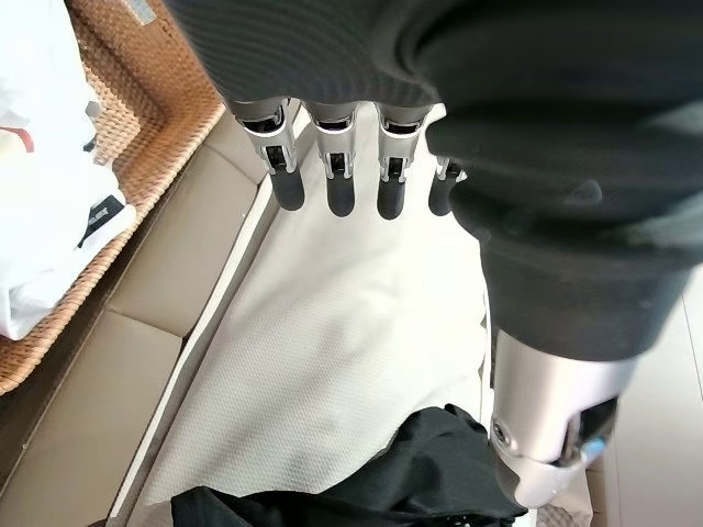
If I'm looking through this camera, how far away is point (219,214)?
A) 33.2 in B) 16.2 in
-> B
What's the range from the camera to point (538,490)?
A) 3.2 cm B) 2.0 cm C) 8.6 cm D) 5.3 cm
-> C
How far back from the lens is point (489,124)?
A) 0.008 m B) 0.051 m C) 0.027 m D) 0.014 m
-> B
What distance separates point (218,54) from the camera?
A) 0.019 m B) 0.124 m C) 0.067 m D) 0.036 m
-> C
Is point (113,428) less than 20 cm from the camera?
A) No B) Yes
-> A
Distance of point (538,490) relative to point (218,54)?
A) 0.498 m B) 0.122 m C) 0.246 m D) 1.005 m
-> B
